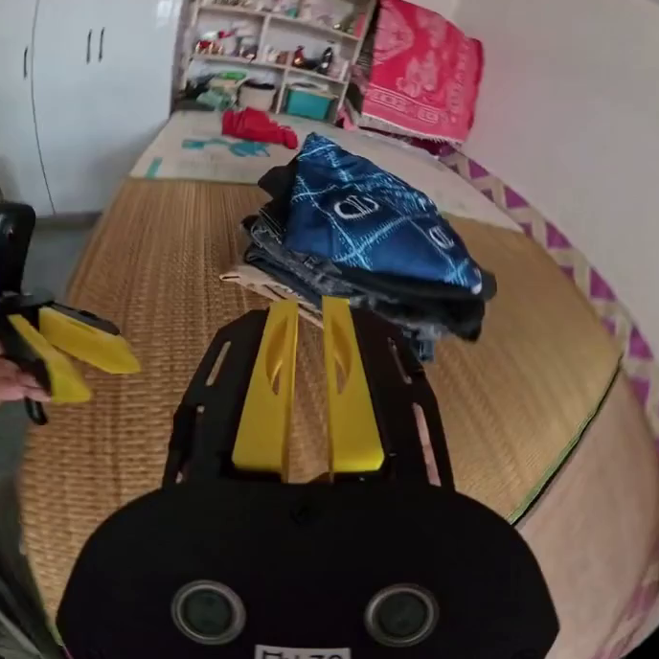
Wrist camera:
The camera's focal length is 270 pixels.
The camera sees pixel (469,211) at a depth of 1.3 m.
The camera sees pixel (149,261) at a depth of 0.5 m.
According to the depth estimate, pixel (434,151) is 1.9 m from the camera.
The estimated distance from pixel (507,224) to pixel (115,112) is 2.6 m.
